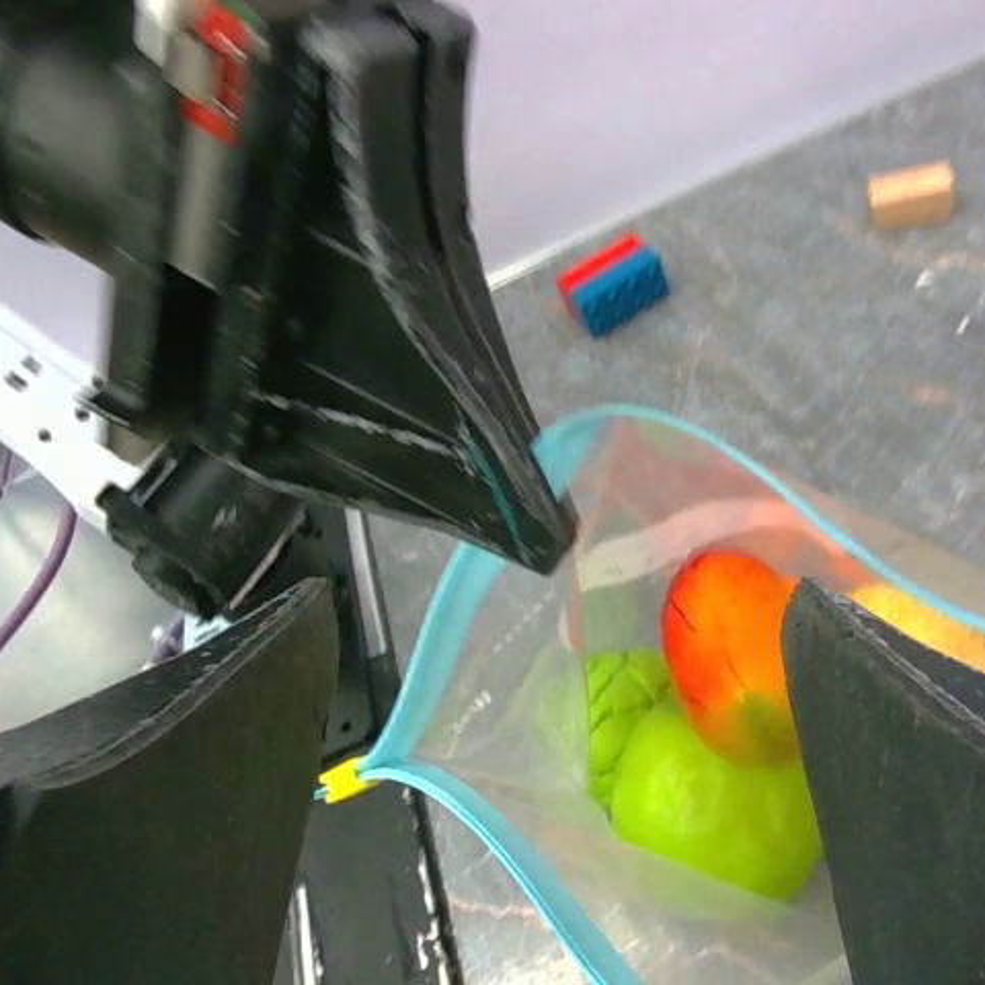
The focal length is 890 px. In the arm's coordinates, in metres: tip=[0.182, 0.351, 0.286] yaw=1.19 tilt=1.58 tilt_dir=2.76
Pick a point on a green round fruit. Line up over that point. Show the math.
Green round fruit: pixel (708, 811)
Going straight down, the gripper lands at: (750, 957)
Offset right in the picture ≈ 0.000 m
Offset up in the picture ≈ 0.027 m
Picture right, in the arm's axes = (cos(yaw), sin(yaw)) = (cos(1.19), sin(1.19)) = (0.372, 0.928)
Picture up, in the arm's axes = (-sin(yaw), cos(yaw)) = (-0.928, 0.372)
Move = offset right × picture right + offset up × picture up = 0.000 × (0.372, 0.928) + 0.027 × (-0.928, 0.372) = (-0.025, 0.010) m
Target = tip + move = (0.182, 0.351) + (-0.025, 0.010) = (0.157, 0.361) m
Distance to move = √((-0.025)² + 0.010²) = 0.027 m
Lined up already (within 0.02 m)? 0.027 ≥ 0.02, so no
